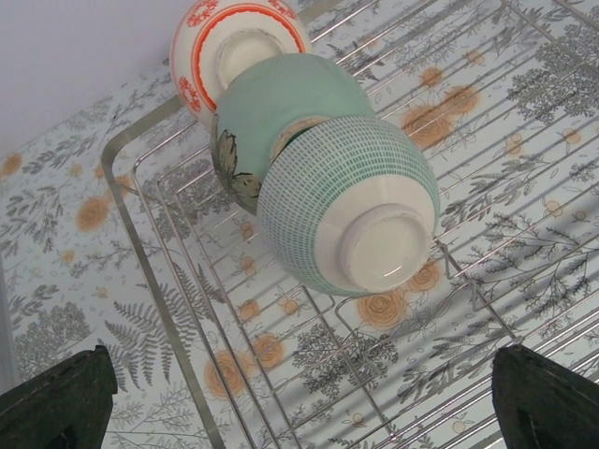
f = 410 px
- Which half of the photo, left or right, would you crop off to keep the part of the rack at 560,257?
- left
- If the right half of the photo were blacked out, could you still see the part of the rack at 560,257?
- no
